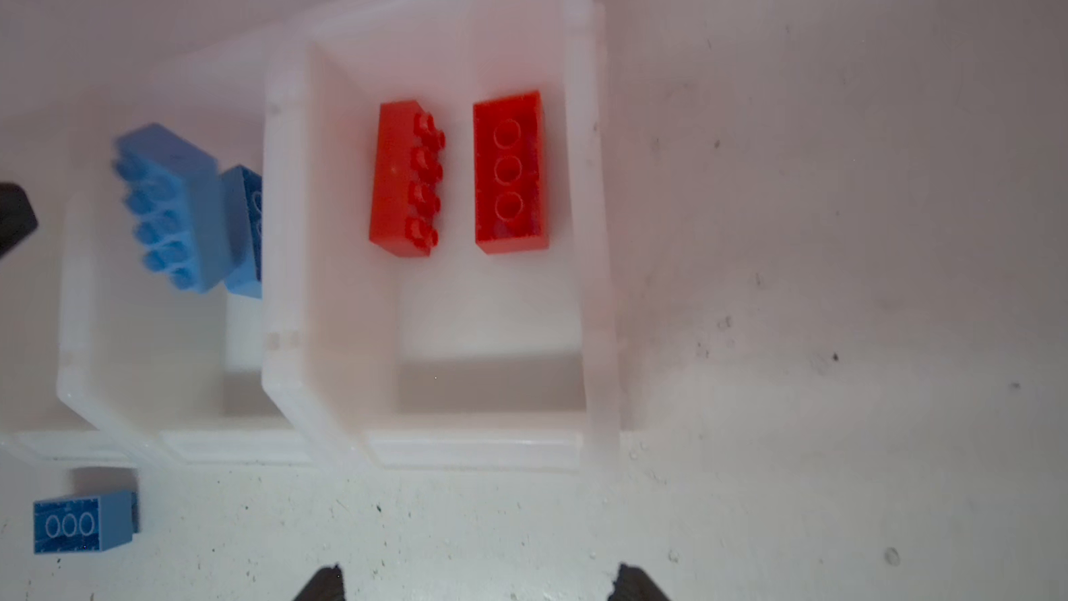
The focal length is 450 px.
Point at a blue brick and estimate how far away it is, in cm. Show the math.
Position in the image: (240, 181)
Endpoints: (241, 166), (241, 295)
Apparent size = 295 - 166 = 129 px
Real size: about 6.6 cm
Distance = focal length * real size / apparent size = 450 * 6.6 / 129 = 23.0 cm
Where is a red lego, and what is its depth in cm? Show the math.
Position in the image: (411, 141)
Endpoints: (374, 176), (438, 180)
Apparent size = sqrt((438 - 374)^2 + (180 - 176)^2) = 64 px
Real size: about 3.3 cm
Distance = focal length * real size / apparent size = 450 * 3.3 / 64 = 23.2 cm
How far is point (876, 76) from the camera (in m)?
0.186
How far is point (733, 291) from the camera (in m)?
0.197
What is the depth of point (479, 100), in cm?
22.2
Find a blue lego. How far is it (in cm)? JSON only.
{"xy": [78, 521], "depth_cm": 28.6}
